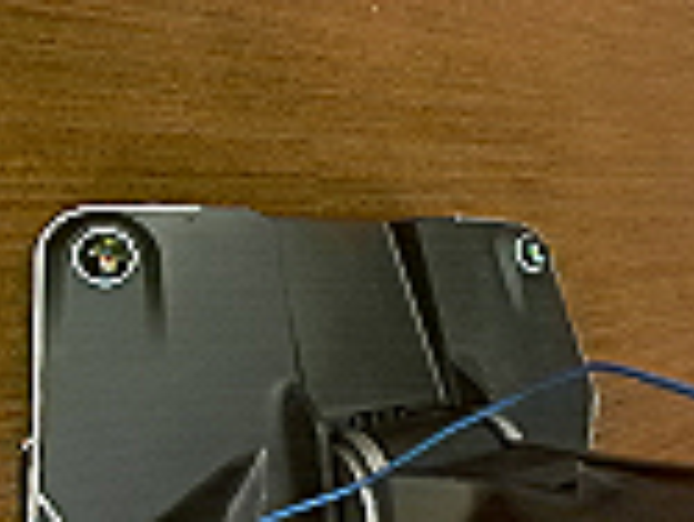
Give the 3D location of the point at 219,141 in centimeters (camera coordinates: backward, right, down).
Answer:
(-83.8, -21.3, -20.0)

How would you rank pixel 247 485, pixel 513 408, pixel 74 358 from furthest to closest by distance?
pixel 513 408
pixel 74 358
pixel 247 485

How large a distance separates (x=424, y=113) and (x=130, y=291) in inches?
27.96

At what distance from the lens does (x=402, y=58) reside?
39.08 inches

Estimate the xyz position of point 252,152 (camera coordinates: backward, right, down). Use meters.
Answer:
(-0.845, -0.159, -0.182)

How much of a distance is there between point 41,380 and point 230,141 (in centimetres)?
52.4

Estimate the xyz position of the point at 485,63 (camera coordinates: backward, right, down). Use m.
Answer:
(-1.056, 0.289, -0.412)

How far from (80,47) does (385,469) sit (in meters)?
0.791

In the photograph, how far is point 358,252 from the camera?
64.6 cm

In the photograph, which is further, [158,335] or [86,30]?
[86,30]

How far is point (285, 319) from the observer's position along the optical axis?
521 mm

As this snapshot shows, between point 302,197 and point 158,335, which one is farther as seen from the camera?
point 302,197

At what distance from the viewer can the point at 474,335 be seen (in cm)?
62.3

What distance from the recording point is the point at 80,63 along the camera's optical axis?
0.793m

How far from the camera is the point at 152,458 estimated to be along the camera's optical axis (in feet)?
1.428

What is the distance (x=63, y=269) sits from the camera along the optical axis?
1.464 ft

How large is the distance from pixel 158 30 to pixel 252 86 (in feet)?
0.585

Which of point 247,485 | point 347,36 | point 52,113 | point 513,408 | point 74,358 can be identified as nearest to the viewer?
point 247,485

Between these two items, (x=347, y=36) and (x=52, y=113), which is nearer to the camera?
(x=52, y=113)

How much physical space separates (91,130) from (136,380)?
49.3 cm

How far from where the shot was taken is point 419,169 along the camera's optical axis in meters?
0.833

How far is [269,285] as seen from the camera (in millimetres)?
528

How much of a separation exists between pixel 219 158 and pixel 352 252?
326mm
